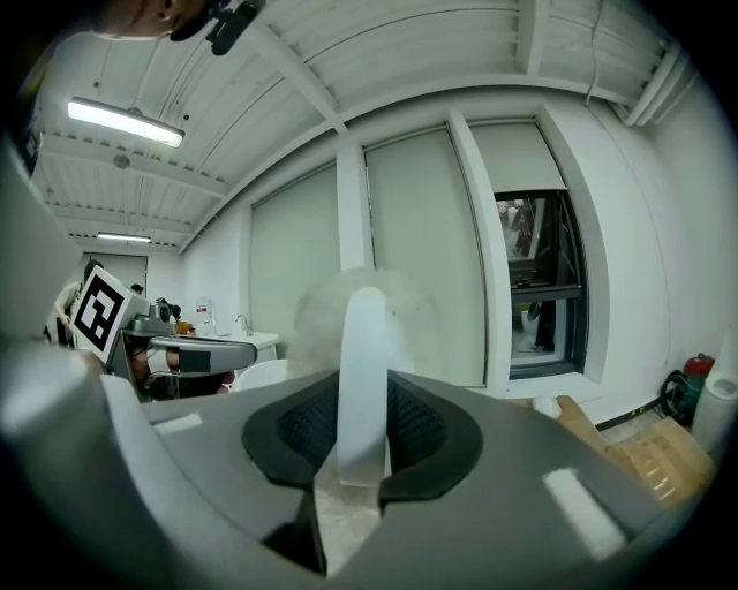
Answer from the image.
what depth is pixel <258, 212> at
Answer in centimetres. I'd say 206.0 centimetres.
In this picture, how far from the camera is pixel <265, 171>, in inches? 70.7 inches or so.
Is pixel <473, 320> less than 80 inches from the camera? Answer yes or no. Yes
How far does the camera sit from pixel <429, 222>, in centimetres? Roughly 123.2 centimetres.
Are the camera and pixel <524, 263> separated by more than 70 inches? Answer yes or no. No
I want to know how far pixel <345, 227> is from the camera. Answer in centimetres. Estimated at 133.1 centimetres.
